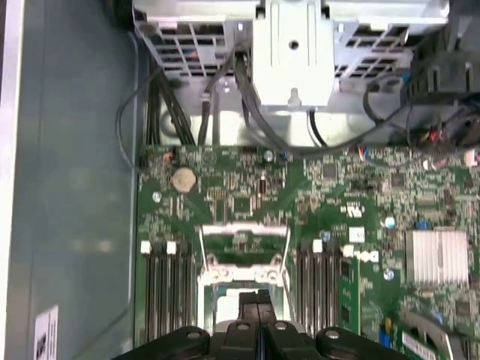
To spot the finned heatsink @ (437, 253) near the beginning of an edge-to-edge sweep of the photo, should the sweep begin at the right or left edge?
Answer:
right
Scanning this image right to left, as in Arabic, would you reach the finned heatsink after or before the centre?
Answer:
before
